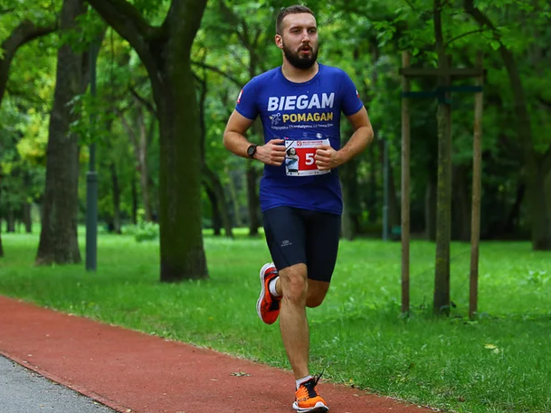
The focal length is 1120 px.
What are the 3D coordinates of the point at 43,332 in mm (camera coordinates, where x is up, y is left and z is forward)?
(-1194, 2200, 10829)

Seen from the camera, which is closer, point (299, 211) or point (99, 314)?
point (299, 211)

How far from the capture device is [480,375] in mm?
7379

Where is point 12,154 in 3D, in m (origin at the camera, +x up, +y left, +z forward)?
(2.80, 14.26, 61.52)

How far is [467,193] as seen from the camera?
47.8 metres

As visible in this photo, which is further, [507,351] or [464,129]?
[464,129]

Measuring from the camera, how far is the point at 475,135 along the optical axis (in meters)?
10.7

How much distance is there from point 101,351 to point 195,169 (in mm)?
7424

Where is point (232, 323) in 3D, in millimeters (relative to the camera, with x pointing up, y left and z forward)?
(-1141, 414, 11063)

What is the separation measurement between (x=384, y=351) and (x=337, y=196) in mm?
2331

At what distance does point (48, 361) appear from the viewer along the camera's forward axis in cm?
879

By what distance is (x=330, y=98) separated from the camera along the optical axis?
6473 millimetres

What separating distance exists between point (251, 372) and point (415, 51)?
447cm

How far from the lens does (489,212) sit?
53.9 metres

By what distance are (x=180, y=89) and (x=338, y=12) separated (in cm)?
1160

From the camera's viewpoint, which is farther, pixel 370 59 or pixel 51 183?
pixel 370 59

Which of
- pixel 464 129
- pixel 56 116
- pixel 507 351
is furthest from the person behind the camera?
pixel 464 129

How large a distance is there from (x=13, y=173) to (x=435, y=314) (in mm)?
63037

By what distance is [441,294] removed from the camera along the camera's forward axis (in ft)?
36.0

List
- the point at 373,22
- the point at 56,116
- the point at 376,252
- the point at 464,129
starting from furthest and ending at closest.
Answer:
the point at 464,129
the point at 376,252
the point at 56,116
the point at 373,22

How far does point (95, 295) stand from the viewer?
14665mm

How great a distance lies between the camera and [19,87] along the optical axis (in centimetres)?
3304

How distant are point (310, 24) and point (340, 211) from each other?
1105mm
